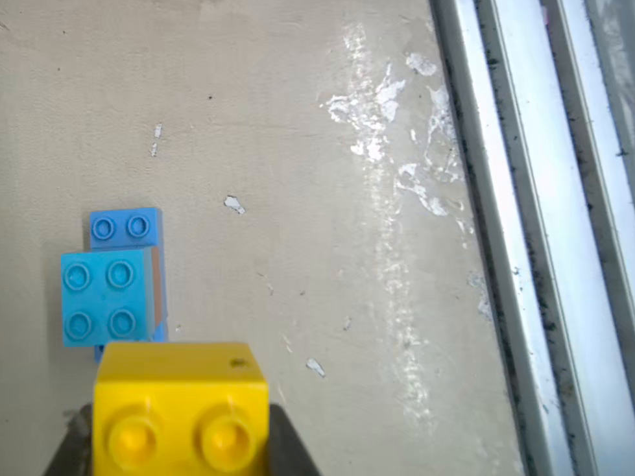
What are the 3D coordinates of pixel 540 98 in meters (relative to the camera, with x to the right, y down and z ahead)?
(0.100, -0.064, 0.241)

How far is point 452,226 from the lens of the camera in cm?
23.1

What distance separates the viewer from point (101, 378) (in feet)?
0.231

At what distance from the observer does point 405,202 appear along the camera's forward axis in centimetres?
22.6

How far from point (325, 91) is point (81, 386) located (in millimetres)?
177

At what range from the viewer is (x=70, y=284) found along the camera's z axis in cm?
13.8

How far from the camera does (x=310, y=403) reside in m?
0.217

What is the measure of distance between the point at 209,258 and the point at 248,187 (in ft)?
0.122

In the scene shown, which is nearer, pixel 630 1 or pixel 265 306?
pixel 265 306

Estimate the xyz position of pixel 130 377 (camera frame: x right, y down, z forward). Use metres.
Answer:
(-0.032, 0.023, 0.072)

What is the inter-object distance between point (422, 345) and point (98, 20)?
21.5 cm

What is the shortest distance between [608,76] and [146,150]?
8.62 inches

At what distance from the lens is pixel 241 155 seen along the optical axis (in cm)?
20.8

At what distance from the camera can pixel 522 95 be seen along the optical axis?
239mm

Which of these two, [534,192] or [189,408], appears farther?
[534,192]

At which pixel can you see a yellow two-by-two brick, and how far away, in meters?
[179, 469], 0.074 meters

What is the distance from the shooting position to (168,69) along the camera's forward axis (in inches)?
7.84

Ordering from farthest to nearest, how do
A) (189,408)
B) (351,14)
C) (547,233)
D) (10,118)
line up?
(547,233) > (351,14) > (10,118) > (189,408)
